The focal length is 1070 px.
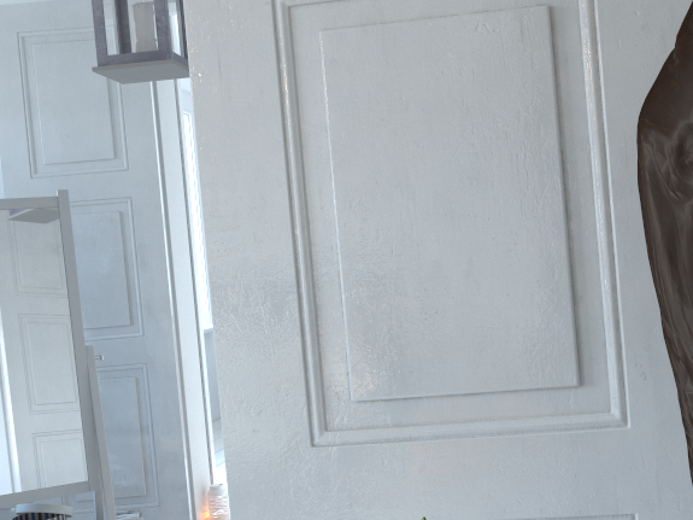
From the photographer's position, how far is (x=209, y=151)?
1.46 meters

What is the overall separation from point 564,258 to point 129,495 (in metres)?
3.70

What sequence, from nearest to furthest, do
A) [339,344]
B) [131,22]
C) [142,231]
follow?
1. [339,344]
2. [131,22]
3. [142,231]

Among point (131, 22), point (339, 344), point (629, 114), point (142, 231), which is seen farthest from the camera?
point (142, 231)

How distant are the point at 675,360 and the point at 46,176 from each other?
404 centimetres

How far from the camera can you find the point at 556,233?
1.36 metres

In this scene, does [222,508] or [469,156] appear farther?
[222,508]

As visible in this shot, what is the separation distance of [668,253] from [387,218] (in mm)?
453

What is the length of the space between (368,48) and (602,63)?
1.00 ft

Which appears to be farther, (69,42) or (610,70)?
(69,42)

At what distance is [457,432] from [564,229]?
30 cm

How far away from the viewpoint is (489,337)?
54.4 inches

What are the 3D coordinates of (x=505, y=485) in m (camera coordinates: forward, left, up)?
(1.38, -0.21, -0.29)

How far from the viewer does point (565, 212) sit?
136 cm

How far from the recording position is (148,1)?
3.01 metres

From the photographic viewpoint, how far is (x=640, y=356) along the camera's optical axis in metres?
1.34

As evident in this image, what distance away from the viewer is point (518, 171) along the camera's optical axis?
4.50ft

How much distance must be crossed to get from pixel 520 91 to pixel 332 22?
0.27m

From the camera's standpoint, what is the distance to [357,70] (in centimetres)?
141

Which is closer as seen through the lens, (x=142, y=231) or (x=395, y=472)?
(x=395, y=472)

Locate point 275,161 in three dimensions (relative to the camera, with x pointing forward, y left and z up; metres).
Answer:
(1.44, 0.09, 0.13)

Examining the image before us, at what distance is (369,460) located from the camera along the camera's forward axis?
4.65ft

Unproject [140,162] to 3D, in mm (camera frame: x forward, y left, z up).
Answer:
(4701, 880, 418)
